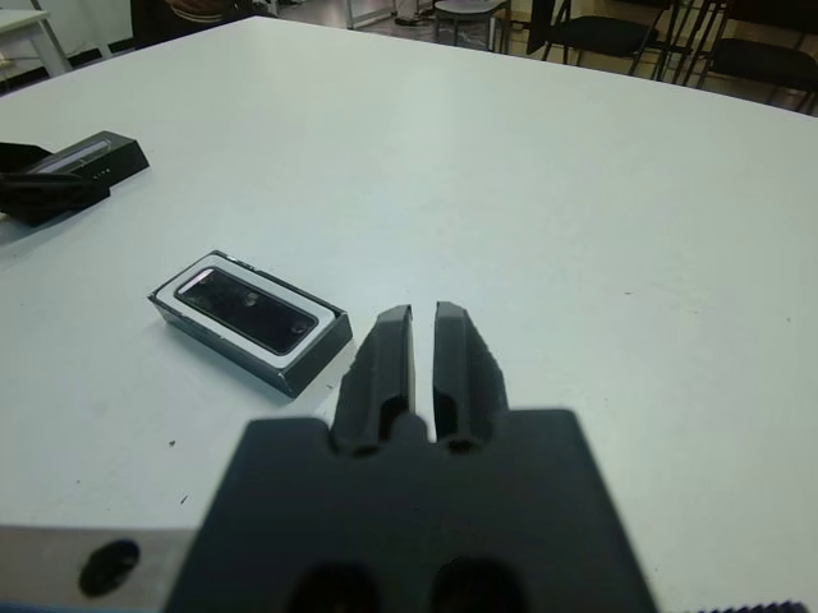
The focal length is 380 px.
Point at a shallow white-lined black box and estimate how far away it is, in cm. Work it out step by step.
Pixel: (251, 316)
Endpoints: (225, 357), (274, 277)
Span in pixels = sqrt((274 - 225)**2 + (357 - 277)**2) = 94 px
Actual span ~ 5.2 cm
Distance from the camera = focal length * actual span / span in pixels = 380 * 5.2 / 94 = 21.0 cm
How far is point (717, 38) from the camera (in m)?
1.779
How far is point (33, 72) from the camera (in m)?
2.769
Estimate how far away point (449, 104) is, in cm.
45.7
